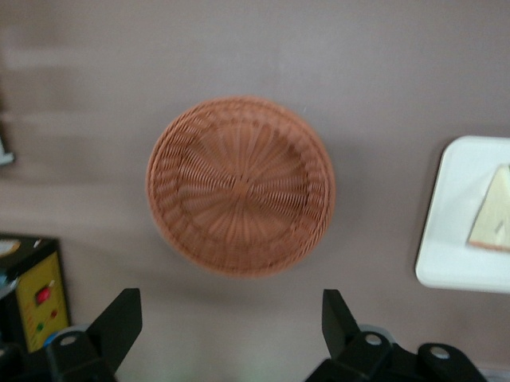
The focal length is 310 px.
Check this for me: is the basket at (241, 185) wider than 19 centimeters? Return a boolean.
=> True
When the basket at (241, 185) is moved to the sandwich, does it go right or left in the photo?
=> right
Relative to the tray at (457, 216), where is the basket at (241, 185) along the camera's left/right, up/down and forward/back axes? [cm] Use signs: + is right and down and forward.
=> (-36.4, -5.1, 0.5)
